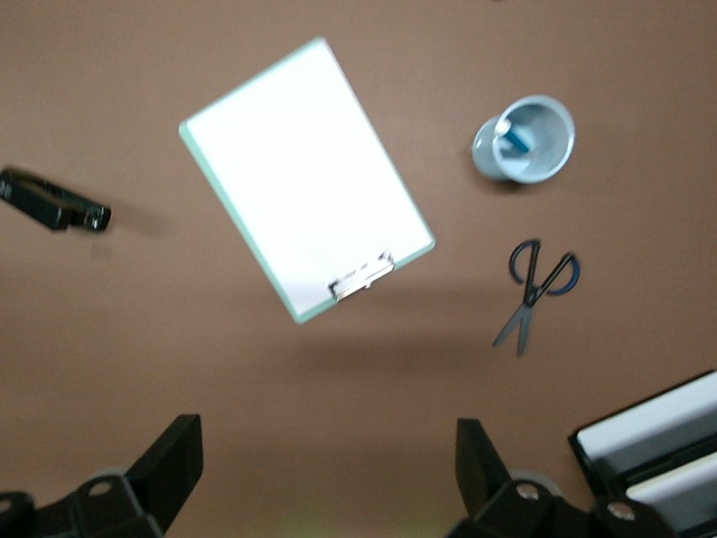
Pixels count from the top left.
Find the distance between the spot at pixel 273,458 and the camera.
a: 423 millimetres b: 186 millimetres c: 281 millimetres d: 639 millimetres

d

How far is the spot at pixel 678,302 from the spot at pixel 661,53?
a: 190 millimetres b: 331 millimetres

b

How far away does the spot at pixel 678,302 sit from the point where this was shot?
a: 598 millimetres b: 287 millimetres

a

